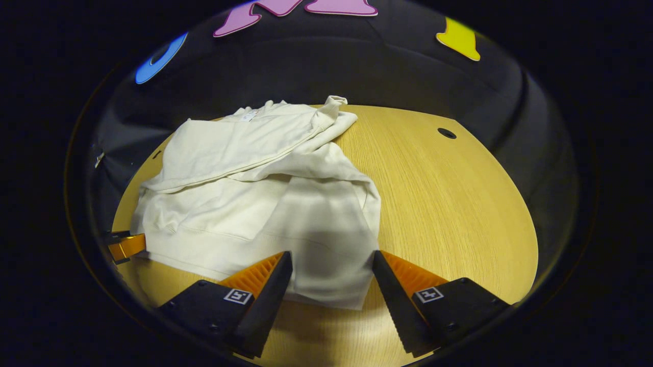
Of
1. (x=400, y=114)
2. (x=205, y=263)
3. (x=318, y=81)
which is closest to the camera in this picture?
(x=205, y=263)

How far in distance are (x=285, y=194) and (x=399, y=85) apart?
1.428 feet

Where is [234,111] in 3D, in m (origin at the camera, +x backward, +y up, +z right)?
(-0.423, 0.287, -0.309)

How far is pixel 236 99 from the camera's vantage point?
37.1 centimetres

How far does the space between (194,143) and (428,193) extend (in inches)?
18.06

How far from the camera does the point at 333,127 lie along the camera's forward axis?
0.883 ft

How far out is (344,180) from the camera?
0.681 ft

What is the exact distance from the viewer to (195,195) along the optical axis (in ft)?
0.635

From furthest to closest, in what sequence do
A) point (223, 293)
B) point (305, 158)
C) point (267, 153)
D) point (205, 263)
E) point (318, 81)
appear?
1. point (318, 81)
2. point (267, 153)
3. point (305, 158)
4. point (205, 263)
5. point (223, 293)

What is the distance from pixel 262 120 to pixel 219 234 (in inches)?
11.87

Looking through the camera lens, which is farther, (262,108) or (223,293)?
(262,108)

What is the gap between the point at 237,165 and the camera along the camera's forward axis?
0.734 ft

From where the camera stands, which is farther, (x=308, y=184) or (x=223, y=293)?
(x=308, y=184)

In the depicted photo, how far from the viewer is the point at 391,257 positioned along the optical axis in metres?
0.124

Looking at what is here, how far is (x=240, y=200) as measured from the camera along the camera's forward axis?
18.9 cm

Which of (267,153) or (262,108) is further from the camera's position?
(262,108)

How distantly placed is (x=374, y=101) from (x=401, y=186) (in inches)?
13.46

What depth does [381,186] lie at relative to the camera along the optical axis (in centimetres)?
22.2

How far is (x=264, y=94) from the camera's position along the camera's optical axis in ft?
1.230

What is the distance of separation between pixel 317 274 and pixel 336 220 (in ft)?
0.218

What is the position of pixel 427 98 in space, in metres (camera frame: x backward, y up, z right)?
(-0.357, 0.308, 0.301)

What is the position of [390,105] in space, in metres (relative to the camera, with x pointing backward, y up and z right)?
(-0.412, 0.283, 0.188)

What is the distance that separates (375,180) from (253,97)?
43.6 centimetres
